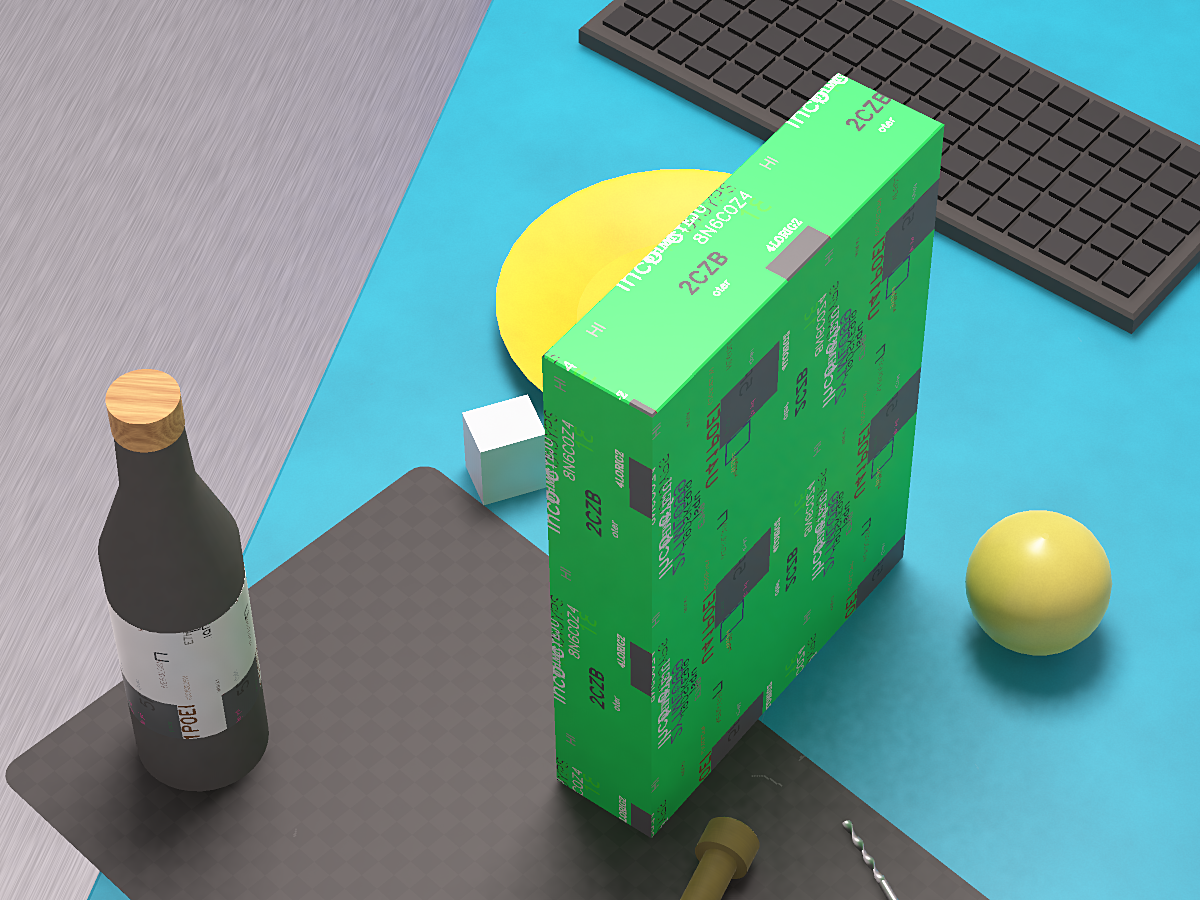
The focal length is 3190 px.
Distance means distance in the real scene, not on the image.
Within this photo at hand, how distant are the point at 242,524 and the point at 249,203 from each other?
0.38 metres

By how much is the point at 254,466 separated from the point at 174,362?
141 mm

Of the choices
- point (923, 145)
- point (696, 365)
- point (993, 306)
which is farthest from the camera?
point (993, 306)

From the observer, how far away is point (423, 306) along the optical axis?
1632 mm

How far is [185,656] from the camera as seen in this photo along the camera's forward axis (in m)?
1.36

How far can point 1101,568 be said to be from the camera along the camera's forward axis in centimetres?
144.6

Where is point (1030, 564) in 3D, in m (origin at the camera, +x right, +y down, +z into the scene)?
(0.193, 0.051, 1.434)

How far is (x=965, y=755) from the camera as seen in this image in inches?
56.81

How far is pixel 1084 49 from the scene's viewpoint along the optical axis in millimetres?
1756

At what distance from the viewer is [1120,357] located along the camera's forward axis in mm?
1603

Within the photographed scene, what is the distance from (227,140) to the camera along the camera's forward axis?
9.560ft

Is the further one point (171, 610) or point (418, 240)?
point (418, 240)

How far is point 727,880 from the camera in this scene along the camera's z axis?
4.534ft

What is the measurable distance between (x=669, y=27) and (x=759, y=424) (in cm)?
50.5

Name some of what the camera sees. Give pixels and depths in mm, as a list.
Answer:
- keyboard (1004,115): 1696 mm
- ball (1038,582): 1433 mm

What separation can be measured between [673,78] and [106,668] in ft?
3.19

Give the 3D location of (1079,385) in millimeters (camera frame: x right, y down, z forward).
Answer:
(239, -32, 1591)

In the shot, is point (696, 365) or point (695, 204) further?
point (695, 204)
